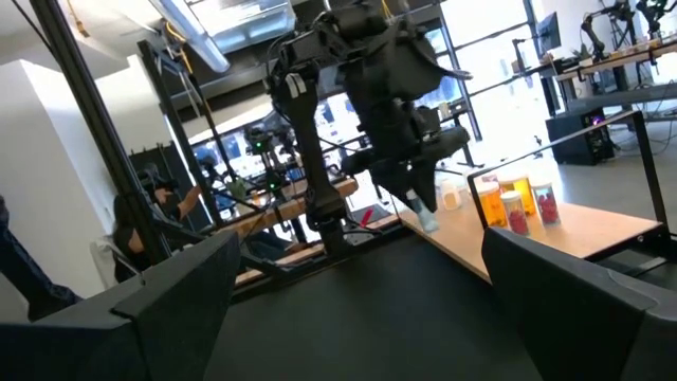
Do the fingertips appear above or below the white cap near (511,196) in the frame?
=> below
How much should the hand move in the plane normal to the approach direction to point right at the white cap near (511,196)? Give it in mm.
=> 235 mm right; 122 mm down
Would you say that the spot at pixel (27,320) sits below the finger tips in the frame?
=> yes
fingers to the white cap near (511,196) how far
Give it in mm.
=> roughly 443 mm
